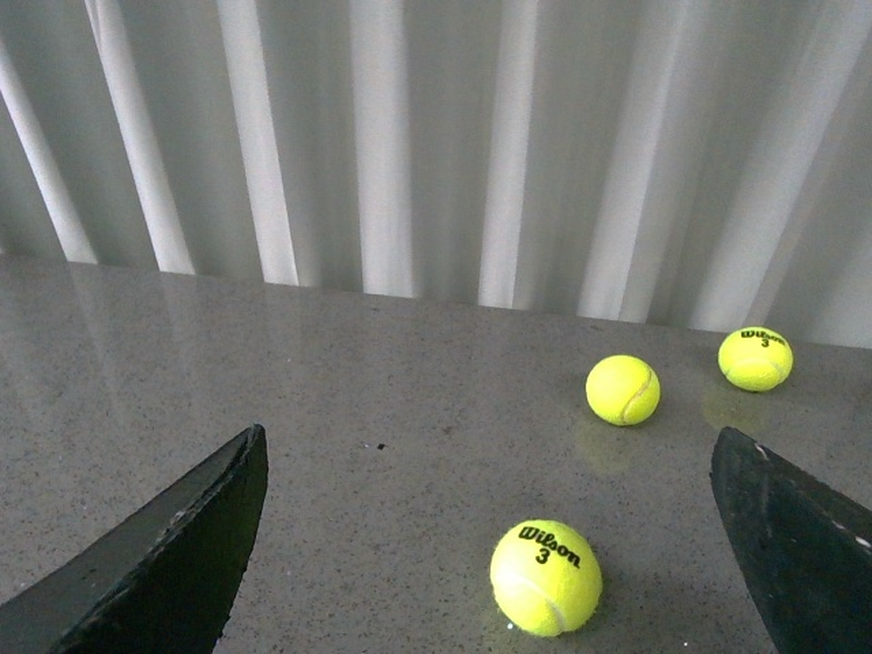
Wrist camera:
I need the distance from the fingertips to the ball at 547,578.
0.259 metres away.

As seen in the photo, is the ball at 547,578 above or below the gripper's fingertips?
The ball at 547,578 appears below the gripper's fingertips in the photo.

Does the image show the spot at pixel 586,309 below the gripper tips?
No.

